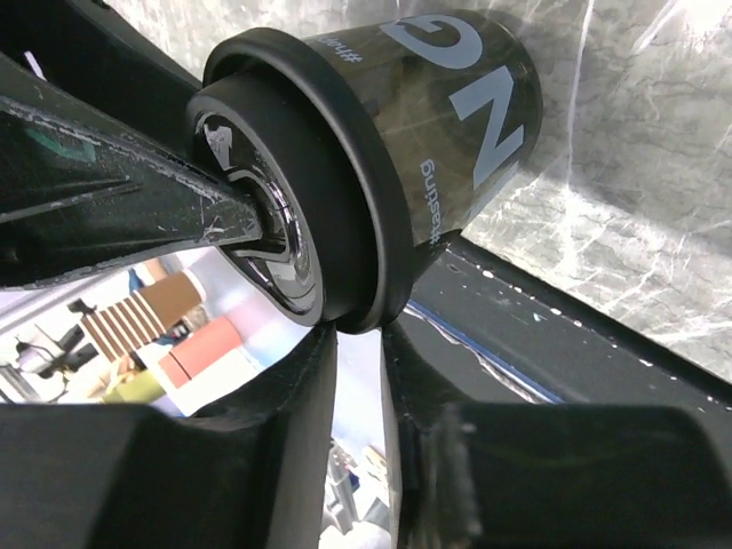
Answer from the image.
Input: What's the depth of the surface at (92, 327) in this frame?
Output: Roughly 686 millimetres.
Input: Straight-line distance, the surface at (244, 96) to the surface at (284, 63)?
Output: Roughly 12 millimetres.
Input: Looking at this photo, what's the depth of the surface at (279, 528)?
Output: Roughly 74 millimetres.
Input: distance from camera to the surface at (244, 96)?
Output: Roughly 105 millimetres.
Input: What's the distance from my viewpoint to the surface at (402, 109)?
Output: Roughly 110 millimetres.
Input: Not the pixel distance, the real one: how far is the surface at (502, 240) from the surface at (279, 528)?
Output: Roughly 170 millimetres.
